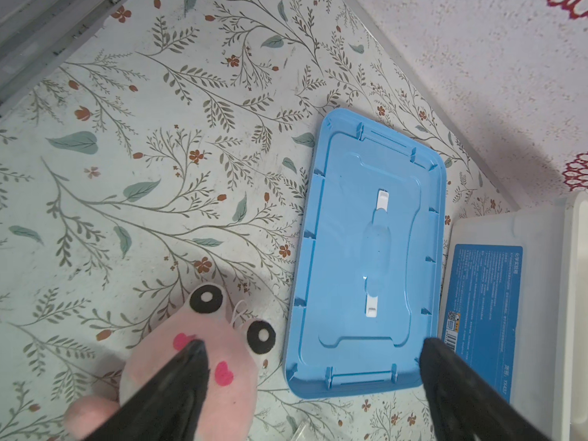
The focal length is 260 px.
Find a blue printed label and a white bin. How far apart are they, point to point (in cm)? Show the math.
Blue printed label: at (485, 271), depth ~ 37.8 cm
White bin: at (572, 315), depth ~ 27.8 cm
Difference across the image ~ 3.4 cm
Depth difference = 37.8 - 27.8 = 10.0 cm
Total distance = sqrt(difference across the image**2 + depth difference**2) = sqrt(3.4**2 + 10.0**2) = 10.6 cm
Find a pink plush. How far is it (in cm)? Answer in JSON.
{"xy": [202, 320], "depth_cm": 22.6}
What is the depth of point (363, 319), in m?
0.354
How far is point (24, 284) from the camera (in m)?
0.210
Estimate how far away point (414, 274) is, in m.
0.403
